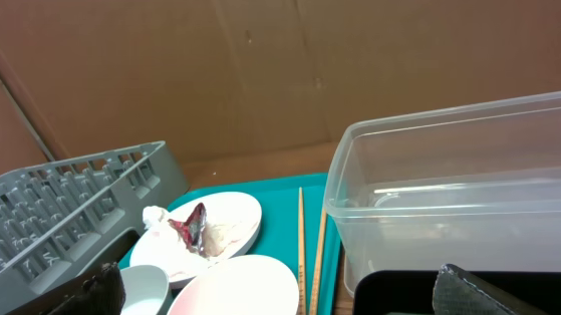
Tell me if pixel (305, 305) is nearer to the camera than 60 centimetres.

yes

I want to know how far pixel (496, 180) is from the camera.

38.4 centimetres

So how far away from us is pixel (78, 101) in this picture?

78.0 centimetres

